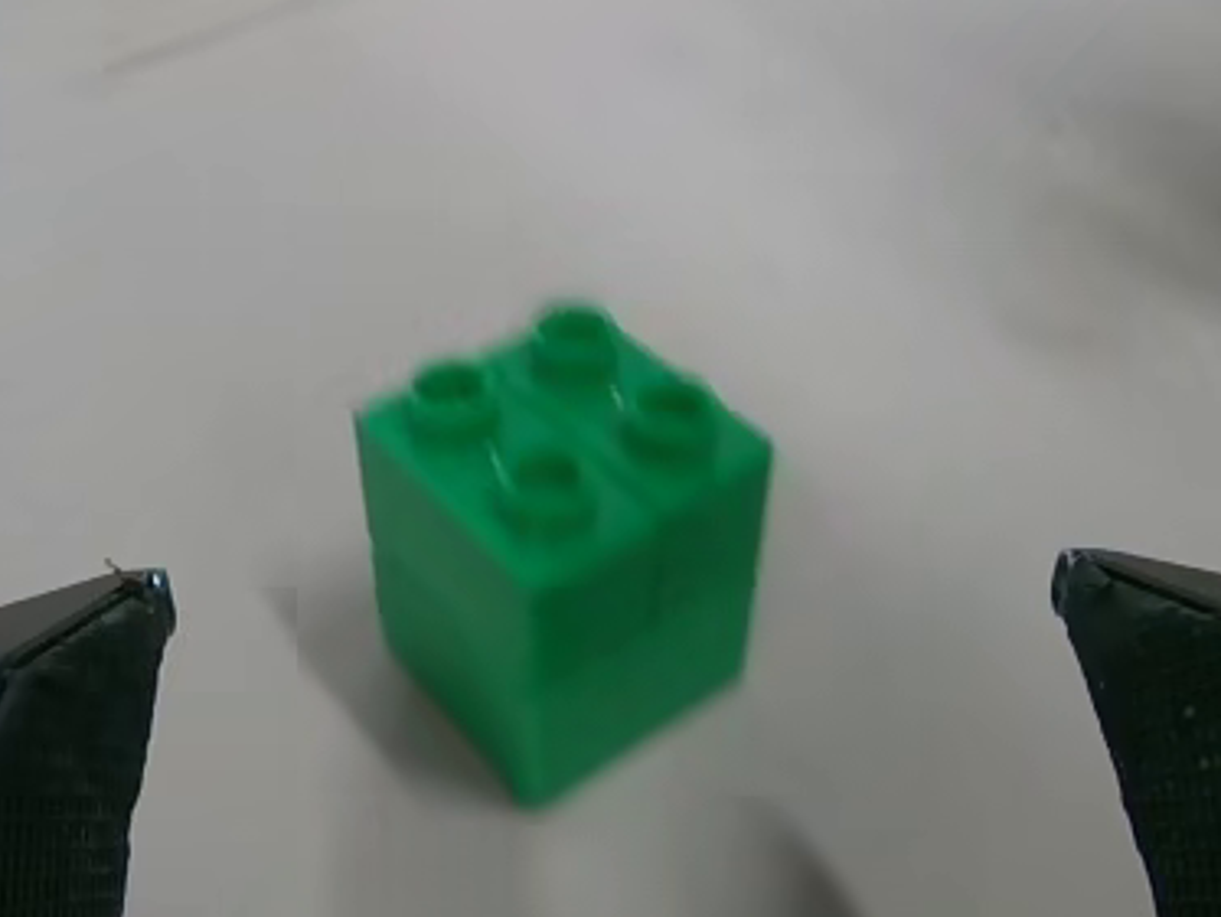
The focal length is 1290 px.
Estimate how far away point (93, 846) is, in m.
0.083
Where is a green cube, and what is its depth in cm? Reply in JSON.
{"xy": [563, 540], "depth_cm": 12.2}
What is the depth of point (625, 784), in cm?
14.5
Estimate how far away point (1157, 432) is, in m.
0.185
